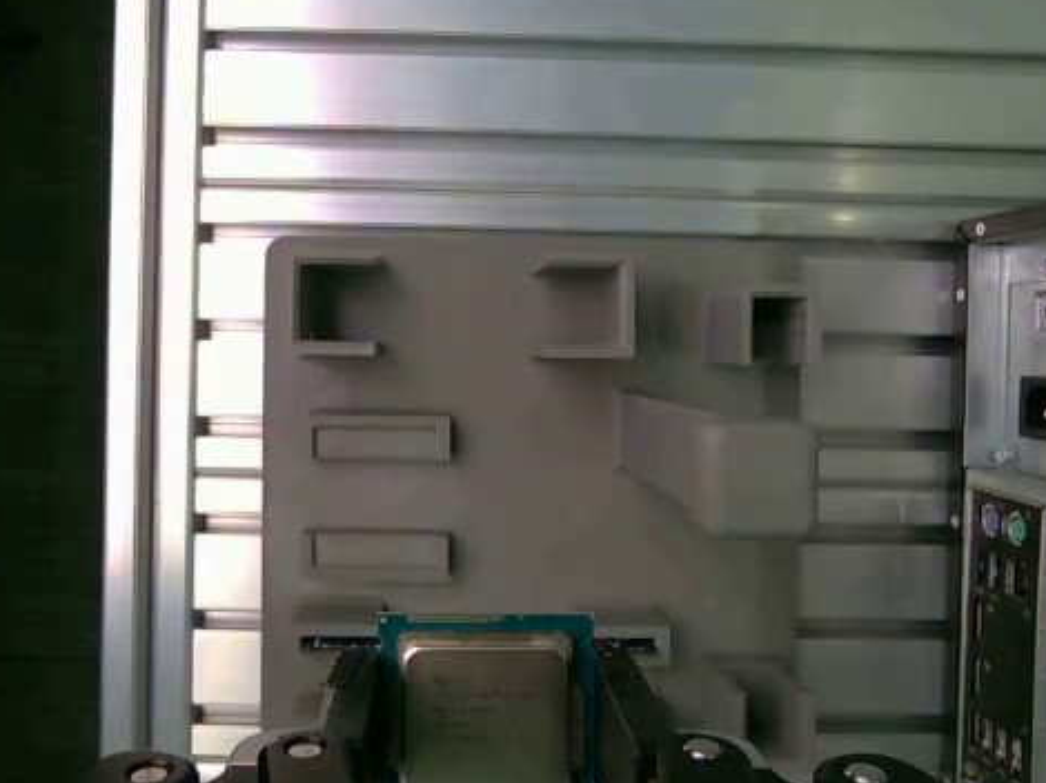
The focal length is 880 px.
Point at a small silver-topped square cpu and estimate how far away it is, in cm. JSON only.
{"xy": [486, 759], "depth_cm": 14.1}
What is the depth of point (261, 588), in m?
0.357
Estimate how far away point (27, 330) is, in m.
1.203
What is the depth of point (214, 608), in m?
0.363
